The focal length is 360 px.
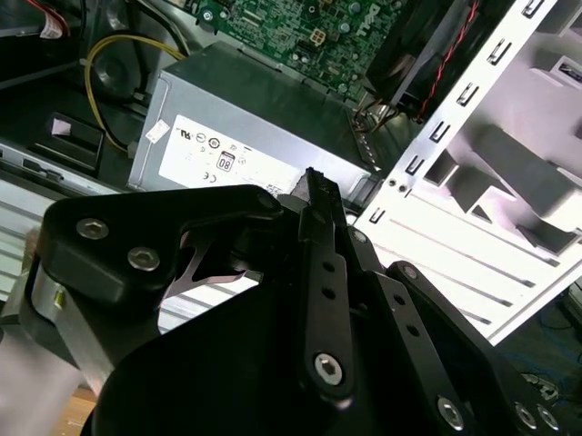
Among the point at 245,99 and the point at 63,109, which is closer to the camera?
the point at 245,99

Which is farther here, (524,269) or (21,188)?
(524,269)

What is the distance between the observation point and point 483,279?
0.46 m

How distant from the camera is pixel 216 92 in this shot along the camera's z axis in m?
0.20

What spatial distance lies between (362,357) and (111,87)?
361 millimetres

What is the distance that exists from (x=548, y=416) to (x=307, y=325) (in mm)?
58

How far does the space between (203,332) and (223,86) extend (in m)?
0.18

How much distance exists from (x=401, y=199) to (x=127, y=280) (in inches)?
6.85

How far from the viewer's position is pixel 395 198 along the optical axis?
212 millimetres

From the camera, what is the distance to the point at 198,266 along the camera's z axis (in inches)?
4.08

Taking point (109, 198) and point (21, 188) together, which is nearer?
point (109, 198)

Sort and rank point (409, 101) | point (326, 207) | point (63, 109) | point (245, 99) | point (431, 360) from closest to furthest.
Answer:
1. point (431, 360)
2. point (326, 207)
3. point (409, 101)
4. point (245, 99)
5. point (63, 109)

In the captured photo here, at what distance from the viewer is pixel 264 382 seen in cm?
6.4

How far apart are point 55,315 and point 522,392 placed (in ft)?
0.34

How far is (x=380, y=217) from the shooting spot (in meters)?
0.22

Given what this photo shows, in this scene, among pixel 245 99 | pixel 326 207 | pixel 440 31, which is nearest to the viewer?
pixel 326 207

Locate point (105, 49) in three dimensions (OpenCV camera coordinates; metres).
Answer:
(-0.170, -0.153, 0.327)

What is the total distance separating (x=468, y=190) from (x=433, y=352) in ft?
1.09

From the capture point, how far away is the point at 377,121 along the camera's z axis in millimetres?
278

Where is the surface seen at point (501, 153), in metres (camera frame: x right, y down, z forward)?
(0.191, -0.056, 0.322)

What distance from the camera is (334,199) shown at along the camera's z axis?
0.465 feet

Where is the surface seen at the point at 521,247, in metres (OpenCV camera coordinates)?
(0.283, 0.039, 0.435)

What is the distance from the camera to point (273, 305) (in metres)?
0.08
